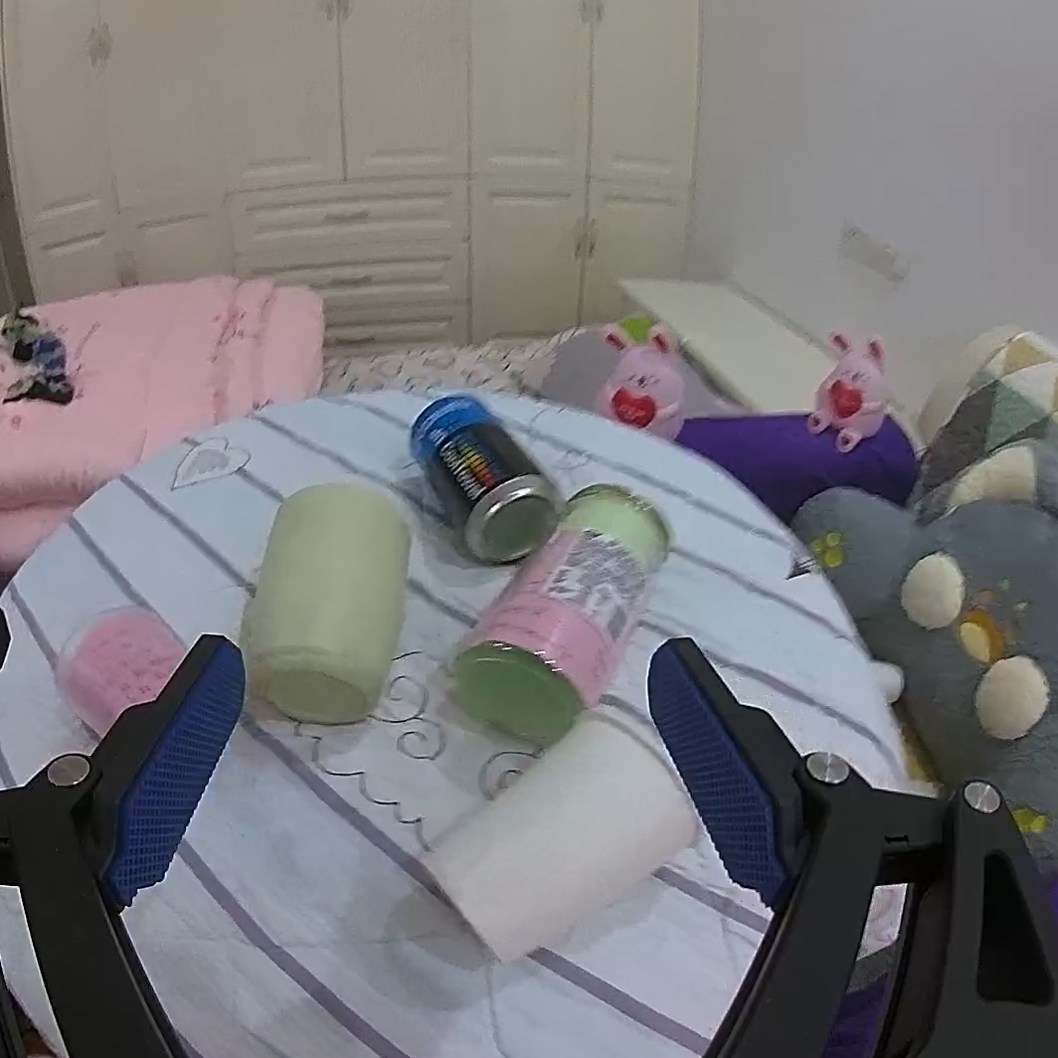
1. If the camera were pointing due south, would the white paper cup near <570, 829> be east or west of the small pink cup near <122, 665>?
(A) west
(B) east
A
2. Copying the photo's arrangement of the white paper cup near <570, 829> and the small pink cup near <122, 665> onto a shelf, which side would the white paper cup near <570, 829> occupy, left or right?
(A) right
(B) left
A
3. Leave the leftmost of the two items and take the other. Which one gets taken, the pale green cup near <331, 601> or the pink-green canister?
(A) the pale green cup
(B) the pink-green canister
B
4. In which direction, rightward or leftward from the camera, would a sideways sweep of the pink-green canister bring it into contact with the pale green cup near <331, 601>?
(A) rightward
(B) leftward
B
